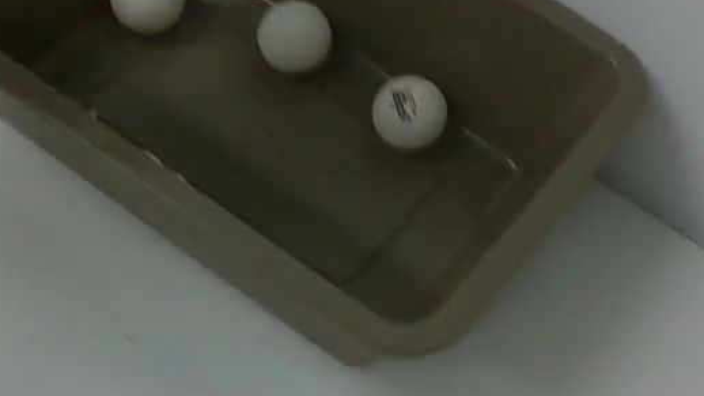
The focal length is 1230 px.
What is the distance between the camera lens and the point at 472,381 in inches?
23.93

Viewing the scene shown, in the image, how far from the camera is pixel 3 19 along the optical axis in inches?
24.67

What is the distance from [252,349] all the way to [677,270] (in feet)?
0.802

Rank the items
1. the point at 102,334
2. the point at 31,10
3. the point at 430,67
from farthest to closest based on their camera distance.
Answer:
the point at 430,67 > the point at 31,10 > the point at 102,334

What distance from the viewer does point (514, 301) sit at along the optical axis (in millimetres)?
642

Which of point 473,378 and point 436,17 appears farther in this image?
point 436,17

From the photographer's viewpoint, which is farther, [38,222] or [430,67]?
[430,67]

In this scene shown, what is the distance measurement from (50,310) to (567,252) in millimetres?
274

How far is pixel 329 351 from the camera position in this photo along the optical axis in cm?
59.5

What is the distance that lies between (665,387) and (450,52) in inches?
8.32

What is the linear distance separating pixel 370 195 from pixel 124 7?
0.554 ft

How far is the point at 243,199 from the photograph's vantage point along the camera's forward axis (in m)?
0.639

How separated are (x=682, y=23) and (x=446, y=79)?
0.137m

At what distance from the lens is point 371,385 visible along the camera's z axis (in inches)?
23.38

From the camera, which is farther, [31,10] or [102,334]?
[31,10]

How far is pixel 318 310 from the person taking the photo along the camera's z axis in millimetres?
505

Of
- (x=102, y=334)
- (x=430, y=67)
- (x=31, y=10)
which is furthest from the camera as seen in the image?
(x=430, y=67)

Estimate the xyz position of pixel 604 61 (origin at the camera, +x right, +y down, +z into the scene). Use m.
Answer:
(0.126, -0.068, 0.622)

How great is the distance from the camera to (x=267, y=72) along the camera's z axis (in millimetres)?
694

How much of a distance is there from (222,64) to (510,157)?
0.169 metres

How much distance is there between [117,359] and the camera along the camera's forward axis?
0.574 meters

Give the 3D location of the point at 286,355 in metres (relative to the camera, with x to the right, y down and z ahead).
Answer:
(-0.032, 0.077, 0.594)

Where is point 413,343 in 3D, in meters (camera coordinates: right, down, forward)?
(0.025, 0.060, 0.505)
